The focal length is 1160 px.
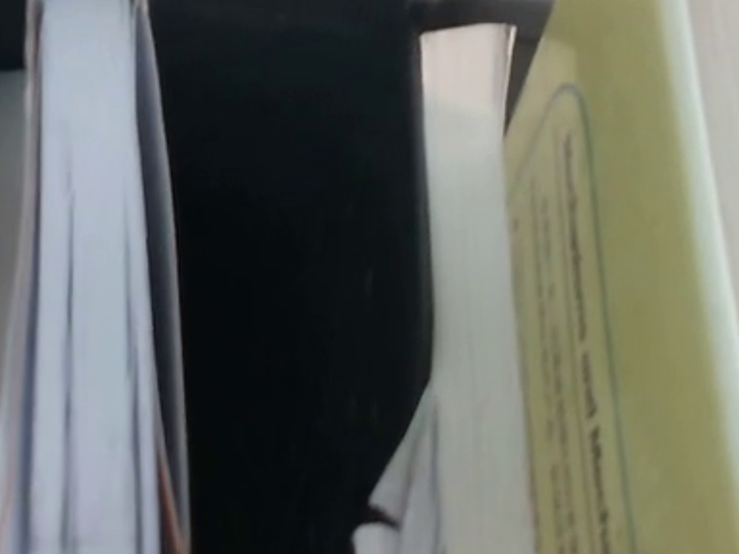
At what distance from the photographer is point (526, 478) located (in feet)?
0.510

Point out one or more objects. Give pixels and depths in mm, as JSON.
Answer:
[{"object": "cover", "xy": [655, 347], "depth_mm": 113}]

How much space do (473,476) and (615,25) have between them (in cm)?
6.5

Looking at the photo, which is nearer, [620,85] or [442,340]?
[620,85]

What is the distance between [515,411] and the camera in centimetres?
16.1

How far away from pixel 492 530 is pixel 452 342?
0.029 meters

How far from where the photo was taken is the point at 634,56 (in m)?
0.120

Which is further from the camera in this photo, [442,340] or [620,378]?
[442,340]

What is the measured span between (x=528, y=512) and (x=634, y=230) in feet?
0.164

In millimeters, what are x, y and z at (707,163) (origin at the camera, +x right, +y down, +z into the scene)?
(29, -10, 104)

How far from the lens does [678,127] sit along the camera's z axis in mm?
109

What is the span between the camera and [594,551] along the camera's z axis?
12.8 cm

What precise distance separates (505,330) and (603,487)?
0.141ft

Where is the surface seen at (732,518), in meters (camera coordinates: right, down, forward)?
(0.029, 0.019, 0.094)

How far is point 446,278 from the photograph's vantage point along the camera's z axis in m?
0.174

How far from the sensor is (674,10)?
11.0 cm

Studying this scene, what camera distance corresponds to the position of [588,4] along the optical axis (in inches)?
5.35
